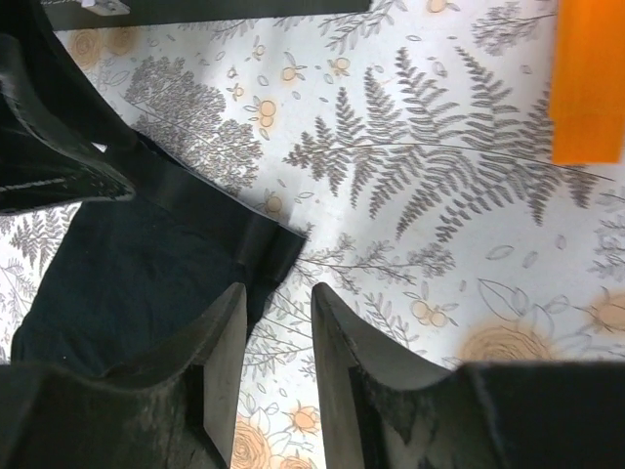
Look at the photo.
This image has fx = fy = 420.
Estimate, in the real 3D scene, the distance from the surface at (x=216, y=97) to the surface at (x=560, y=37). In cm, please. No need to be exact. 19
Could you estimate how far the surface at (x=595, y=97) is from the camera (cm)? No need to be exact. 18
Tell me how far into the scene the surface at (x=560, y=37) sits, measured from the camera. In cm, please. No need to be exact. 19
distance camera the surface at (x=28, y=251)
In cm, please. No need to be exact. 36
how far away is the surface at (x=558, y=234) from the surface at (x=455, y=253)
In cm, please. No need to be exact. 5
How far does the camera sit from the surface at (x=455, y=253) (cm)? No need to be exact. 22
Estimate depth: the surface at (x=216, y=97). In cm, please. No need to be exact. 28
